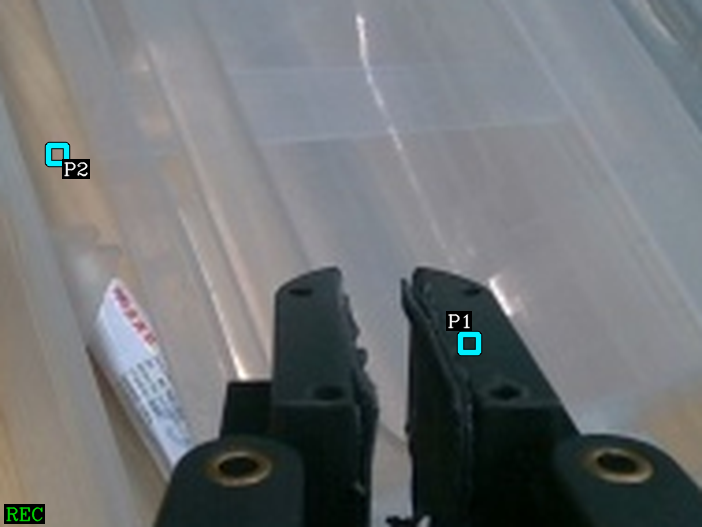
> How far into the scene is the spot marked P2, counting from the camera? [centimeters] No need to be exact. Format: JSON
{"result_cm": 30}
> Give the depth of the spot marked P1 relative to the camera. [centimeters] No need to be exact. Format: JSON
{"result_cm": 9}
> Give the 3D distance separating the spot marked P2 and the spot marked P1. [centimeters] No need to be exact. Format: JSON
{"result_cm": 24}
